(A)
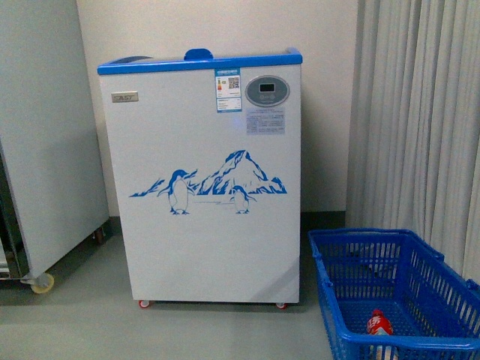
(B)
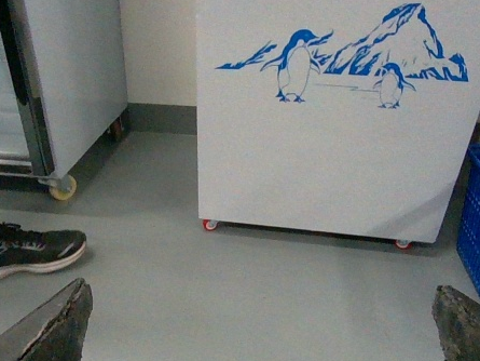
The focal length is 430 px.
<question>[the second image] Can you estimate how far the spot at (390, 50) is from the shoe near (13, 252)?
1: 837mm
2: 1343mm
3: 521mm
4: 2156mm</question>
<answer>1</answer>
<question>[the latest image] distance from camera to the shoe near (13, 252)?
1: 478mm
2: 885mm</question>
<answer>2</answer>
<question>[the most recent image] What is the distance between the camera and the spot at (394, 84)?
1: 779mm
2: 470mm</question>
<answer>1</answer>
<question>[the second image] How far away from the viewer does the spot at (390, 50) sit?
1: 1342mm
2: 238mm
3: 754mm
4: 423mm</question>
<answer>3</answer>
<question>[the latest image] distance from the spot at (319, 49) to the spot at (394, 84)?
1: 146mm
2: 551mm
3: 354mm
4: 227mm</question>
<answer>1</answer>
